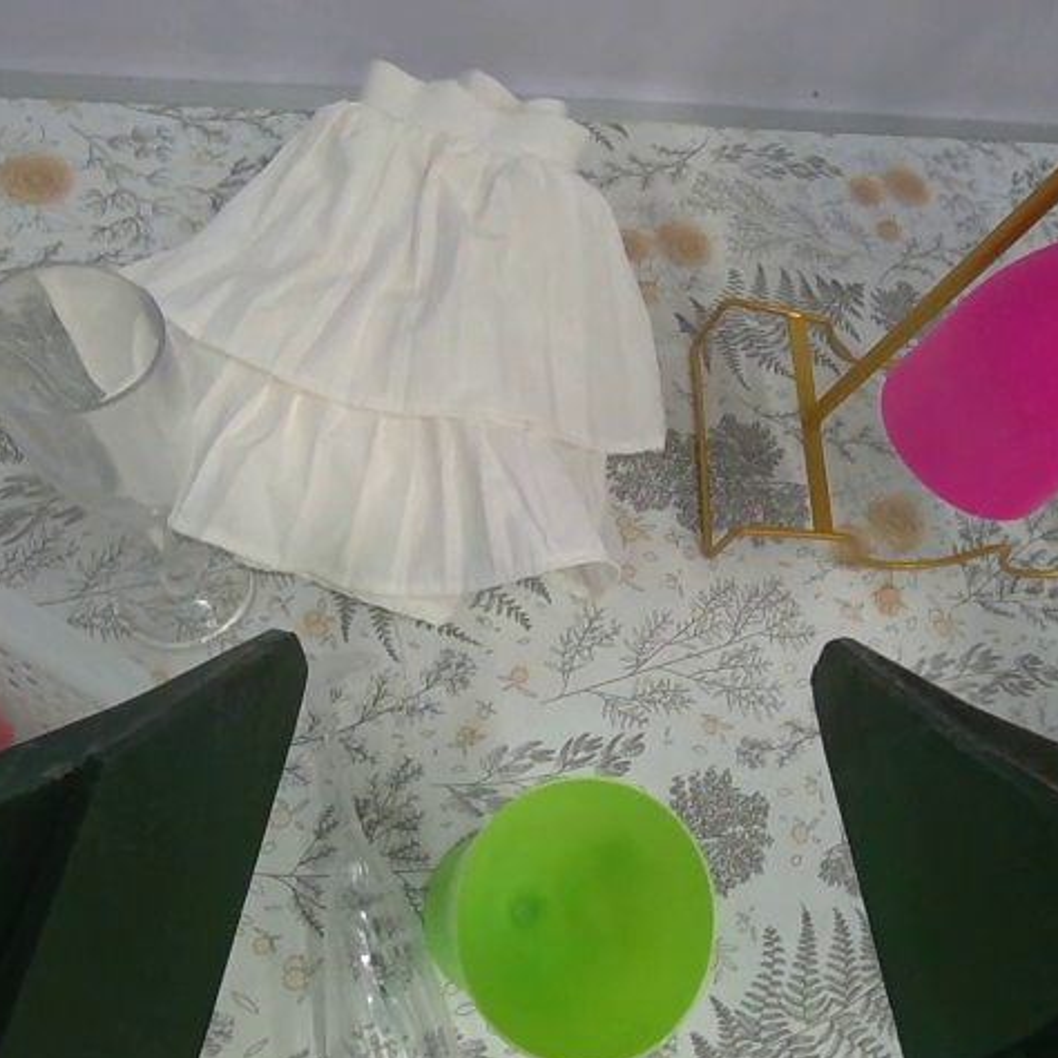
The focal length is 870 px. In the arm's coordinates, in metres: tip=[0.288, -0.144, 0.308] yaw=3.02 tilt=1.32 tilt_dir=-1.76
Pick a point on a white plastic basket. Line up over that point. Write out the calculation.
White plastic basket: at (21, 659)
Going straight down, the gripper lands at: (401, 840)
Offset right in the picture ~ -0.151 m
Offset up in the picture ~ 0.050 m
Picture right, in the arm's axes = (cos(yaw), sin(yaw)) = (cos(3.02), sin(3.02)) = (-0.993, 0.121)
Picture up, in the arm's axes = (-sin(yaw), cos(yaw)) = (-0.121, -0.993)
Move = offset right * picture right + offset up * picture up = -0.151 * (-0.993, 0.121) + 0.050 * (-0.121, -0.993) = (0.144, -0.068) m
Target = tip + move = (0.288, -0.144) + (0.144, -0.068) = (0.432, -0.212) m
Distance to move = sqrt(0.144**2 + (-0.068)**2) = 0.159 m
Lined up to begin with (within 0.02 m)? 0.159 >= 0.02, so no
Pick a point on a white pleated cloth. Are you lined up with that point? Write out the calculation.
White pleated cloth: at (409, 318)
Going straight down, the gripper lands at: (401, 840)
Offset right in the picture ~ -0.021 m
Offset up in the picture ~ 0.262 m
Picture right, in the arm's axes = (cos(yaw), sin(yaw)) = (cos(3.02), sin(3.02)) = (-0.993, 0.121)
Picture up, in the arm's axes = (-sin(yaw), cos(yaw)) = (-0.121, -0.993)
Move = offset right * picture right + offset up * picture up = -0.021 * (-0.993, 0.121) + 0.262 * (-0.121, -0.993) = (-0.011, -0.263) m
Target = tip + move = (0.288, -0.144) + (-0.011, -0.263) = (0.277, -0.407) m
Distance to move = sqrt((-0.011)**2 + (-0.263)**2) = 0.263 m
Lined up (within 0.02 m)? 0.263 >= 0.02, so no
